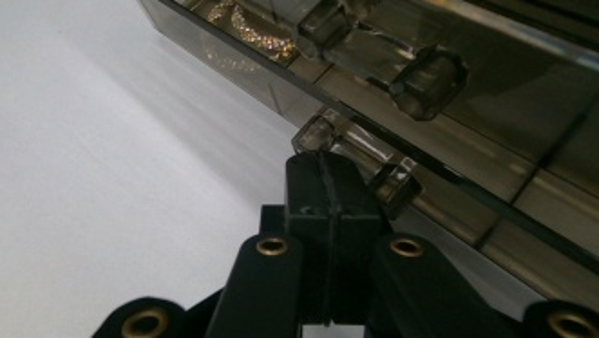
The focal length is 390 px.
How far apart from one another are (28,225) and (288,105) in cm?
10.8

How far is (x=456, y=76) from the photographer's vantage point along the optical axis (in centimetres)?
7.1

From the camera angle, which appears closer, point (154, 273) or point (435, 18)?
point (435, 18)

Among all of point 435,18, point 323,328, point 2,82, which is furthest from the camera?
point 2,82

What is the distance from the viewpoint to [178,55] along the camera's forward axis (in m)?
0.163

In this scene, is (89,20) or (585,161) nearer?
(585,161)

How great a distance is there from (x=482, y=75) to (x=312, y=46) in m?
0.032

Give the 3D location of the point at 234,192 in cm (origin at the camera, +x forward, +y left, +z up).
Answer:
(12.9, 2.2, -0.8)

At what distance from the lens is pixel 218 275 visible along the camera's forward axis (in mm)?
117

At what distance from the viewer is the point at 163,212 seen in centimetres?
13.1

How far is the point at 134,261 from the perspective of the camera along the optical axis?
125 millimetres

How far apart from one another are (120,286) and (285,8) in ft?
0.320

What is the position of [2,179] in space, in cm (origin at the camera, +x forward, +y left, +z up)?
(15.1, 12.0, -0.4)

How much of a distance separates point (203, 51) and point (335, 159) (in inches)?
2.77

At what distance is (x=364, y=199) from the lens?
0.074 metres

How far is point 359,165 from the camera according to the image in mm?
90

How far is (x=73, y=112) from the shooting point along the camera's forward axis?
0.524 ft

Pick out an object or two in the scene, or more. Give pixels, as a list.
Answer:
- gold bracelet [250, 22]
